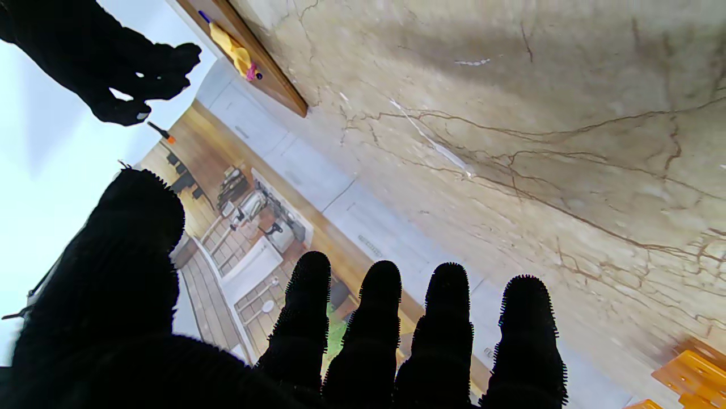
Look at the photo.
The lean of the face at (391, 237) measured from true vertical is 2 deg.
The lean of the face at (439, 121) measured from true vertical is 90 deg.
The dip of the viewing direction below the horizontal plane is 5 deg.
